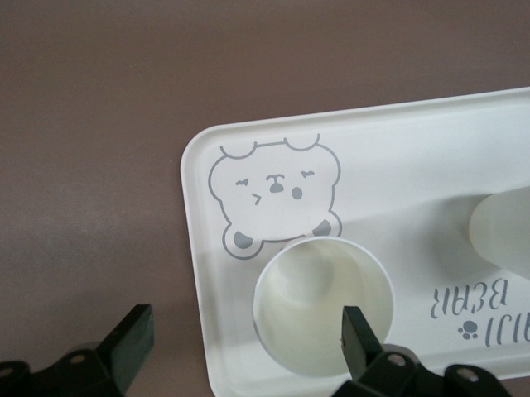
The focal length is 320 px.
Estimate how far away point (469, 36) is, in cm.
25.8
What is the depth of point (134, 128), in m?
0.253
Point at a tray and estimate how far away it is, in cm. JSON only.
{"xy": [391, 178], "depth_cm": 25.4}
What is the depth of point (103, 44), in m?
0.253
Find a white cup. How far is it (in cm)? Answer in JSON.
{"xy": [319, 276], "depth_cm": 25.2}
